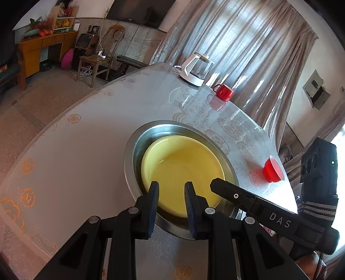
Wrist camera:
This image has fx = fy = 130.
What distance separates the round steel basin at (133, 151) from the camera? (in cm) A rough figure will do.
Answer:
Approximately 14 centimeters.
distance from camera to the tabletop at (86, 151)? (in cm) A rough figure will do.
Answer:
Roughly 16 centimeters.
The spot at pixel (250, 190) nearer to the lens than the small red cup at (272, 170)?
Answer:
Yes
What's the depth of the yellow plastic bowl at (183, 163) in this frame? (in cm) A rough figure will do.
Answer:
Roughly 20 centimeters from the viewpoint.
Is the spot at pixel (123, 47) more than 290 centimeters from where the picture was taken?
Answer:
No
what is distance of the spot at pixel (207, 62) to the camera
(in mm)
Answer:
Depth: 529 millimeters.
